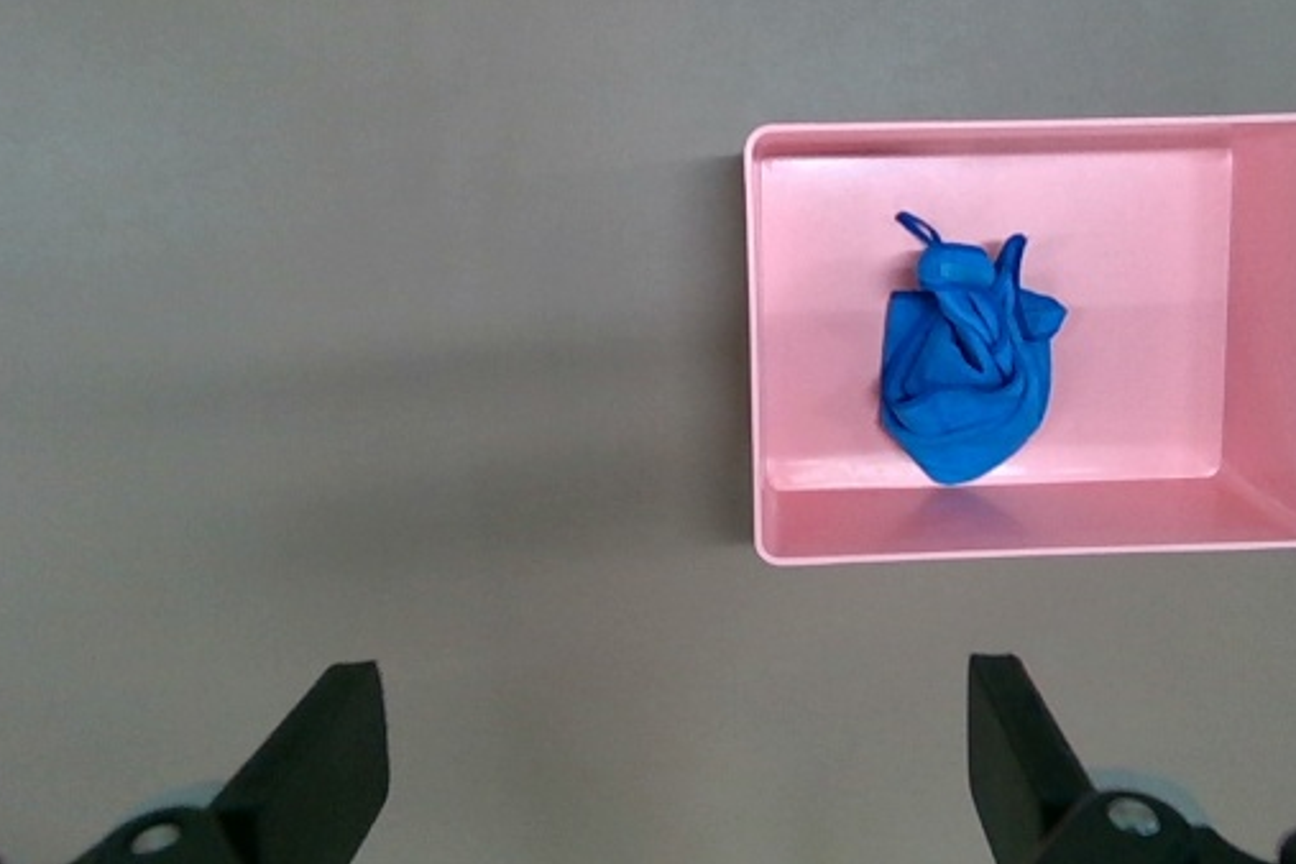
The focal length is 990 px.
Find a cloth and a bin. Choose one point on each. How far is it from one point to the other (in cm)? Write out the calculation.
Cloth: at (962, 369), depth ≈ 59.2 cm
Bin: at (1289, 338), depth ≈ 57.2 cm
Offset across the image ≈ 18.8 cm
Depth offset = 59.2 - 57.2 = 2.0 cm
Distance = √(offset across the image² + depth offset²) = √(18.8² + 2.0²) = 18.9 cm
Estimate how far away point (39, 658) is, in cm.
65.6
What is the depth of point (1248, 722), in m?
0.67
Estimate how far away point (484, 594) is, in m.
0.65
